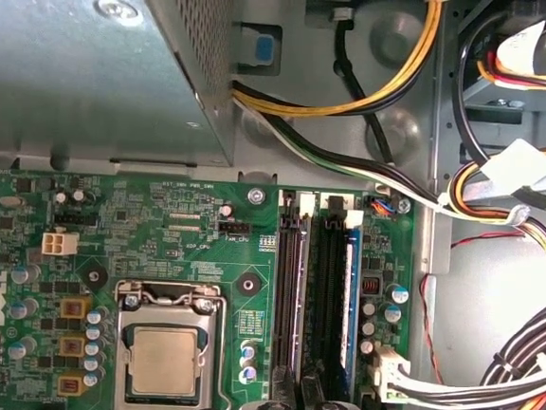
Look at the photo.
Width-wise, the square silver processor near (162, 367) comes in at 3.2 cm.
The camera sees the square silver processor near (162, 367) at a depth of 17.9 cm.
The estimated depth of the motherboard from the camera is 18.0 cm.
